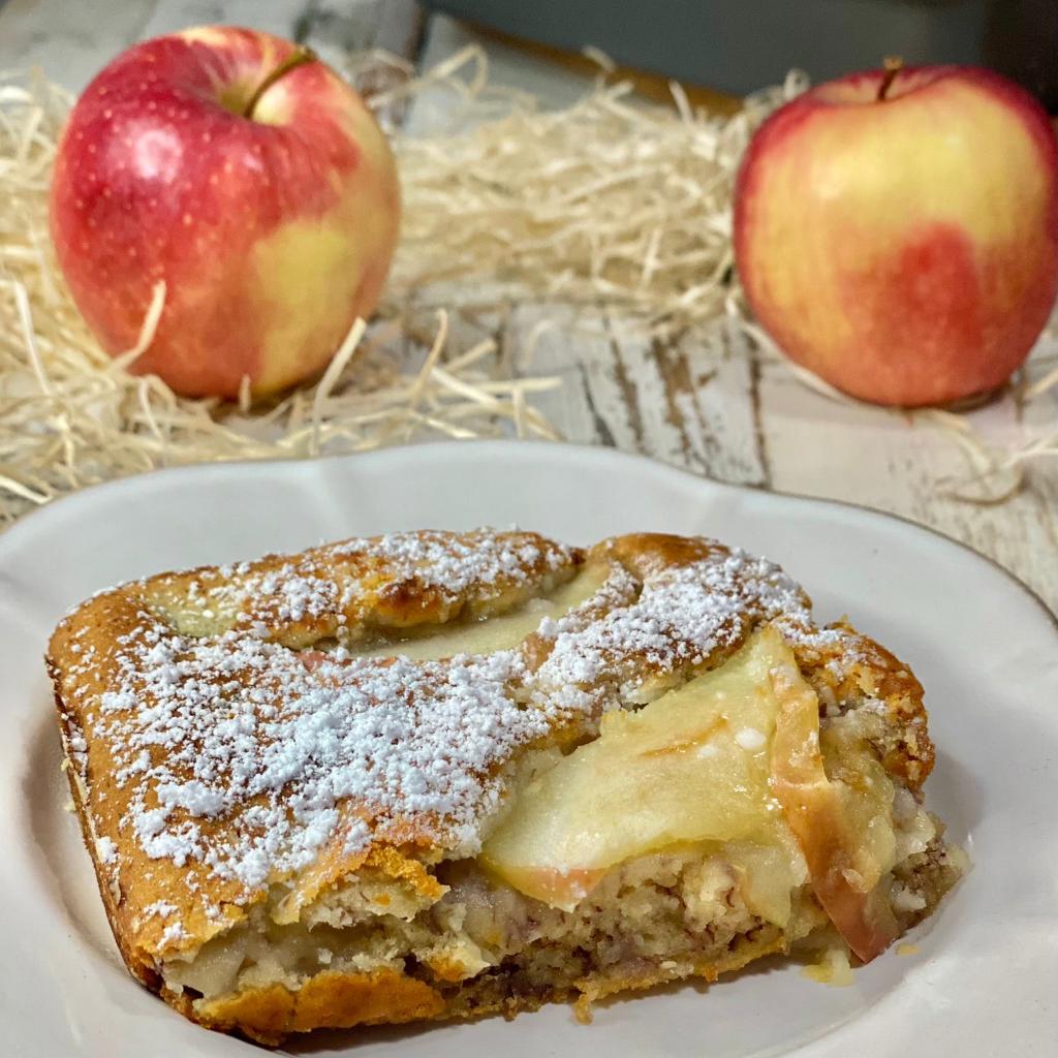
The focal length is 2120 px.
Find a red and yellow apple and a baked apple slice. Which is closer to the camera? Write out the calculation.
Red and yellow apple: pixel (225, 208), depth ≈ 40.2 cm
Baked apple slice: pixel (715, 798), depth ≈ 28.2 cm
Compare the depths: 28.2 < 40.2
Answer: baked apple slice
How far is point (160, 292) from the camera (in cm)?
40.9
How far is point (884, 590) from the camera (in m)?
0.35
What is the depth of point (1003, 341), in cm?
42.7
